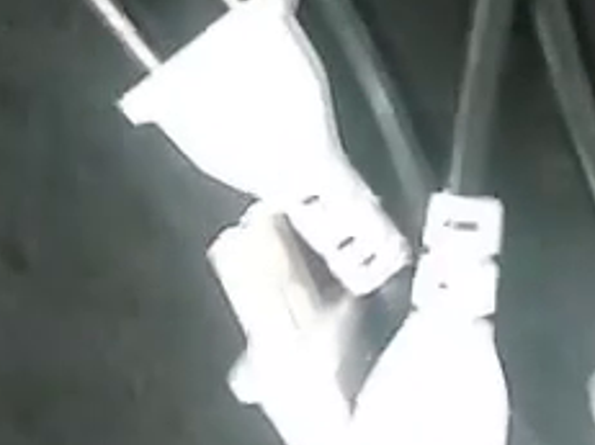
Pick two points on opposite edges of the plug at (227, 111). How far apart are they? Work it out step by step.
Real span ≈ 2.2 cm
Edges: (167, 137), (324, 70)
Span in the image = √((324 − 167)² + (137 − 70)²) = 171 px
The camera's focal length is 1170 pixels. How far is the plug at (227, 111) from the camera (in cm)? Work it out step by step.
Depth = focal length × real span / span in the image = 1170 × 2.2 / 171 = 15.1 cm
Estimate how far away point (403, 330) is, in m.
0.149
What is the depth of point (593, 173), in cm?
15.6
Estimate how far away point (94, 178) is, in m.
0.162
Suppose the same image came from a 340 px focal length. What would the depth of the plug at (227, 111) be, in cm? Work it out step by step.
Depth = focal length × real span / span in the image = 340 × 2.2 / 171 = 4.4 cm
